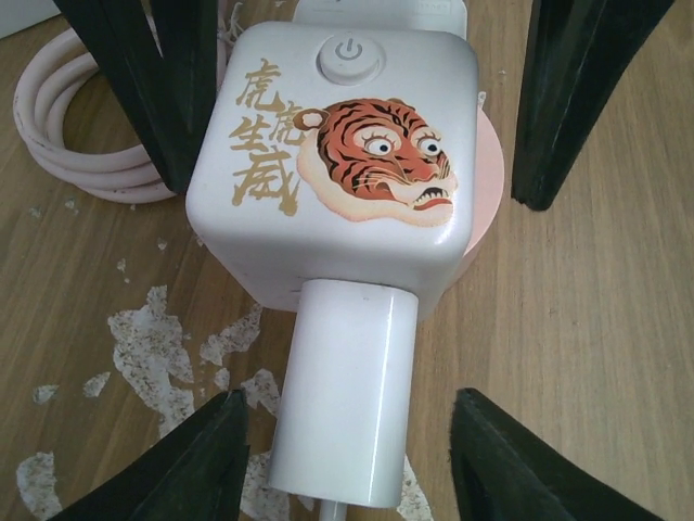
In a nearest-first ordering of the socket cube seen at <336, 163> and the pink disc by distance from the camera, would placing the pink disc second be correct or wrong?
correct
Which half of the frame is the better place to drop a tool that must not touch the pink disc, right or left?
left
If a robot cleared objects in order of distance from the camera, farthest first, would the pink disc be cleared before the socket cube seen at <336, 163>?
yes
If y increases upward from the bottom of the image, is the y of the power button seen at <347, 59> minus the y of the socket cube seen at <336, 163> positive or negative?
positive
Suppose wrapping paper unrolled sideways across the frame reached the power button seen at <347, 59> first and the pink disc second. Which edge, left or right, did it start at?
left
